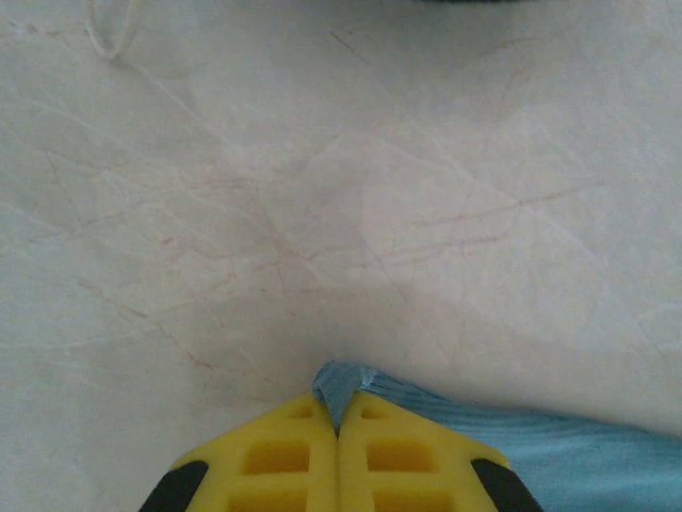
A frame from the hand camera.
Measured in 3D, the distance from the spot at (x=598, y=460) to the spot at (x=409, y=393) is 54 millimetres.
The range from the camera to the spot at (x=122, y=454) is 98 millimetres.
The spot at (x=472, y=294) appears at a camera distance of 101 millimetres.
